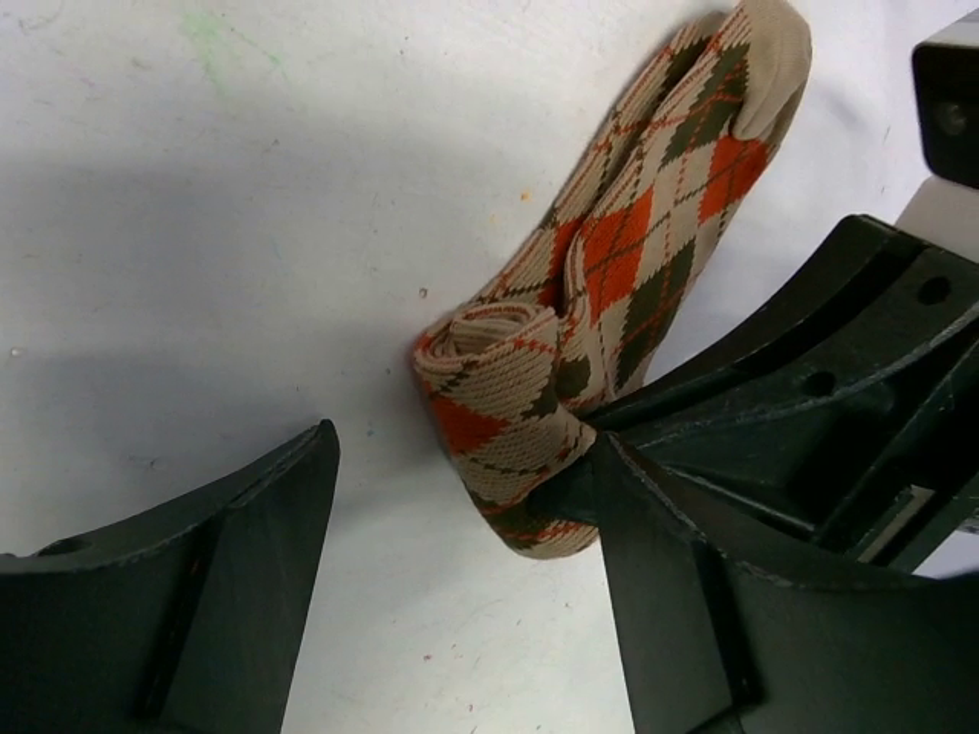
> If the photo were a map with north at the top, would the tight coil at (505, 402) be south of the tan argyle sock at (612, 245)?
Yes.
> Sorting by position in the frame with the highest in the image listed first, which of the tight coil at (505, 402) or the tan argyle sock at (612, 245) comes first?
The tan argyle sock.
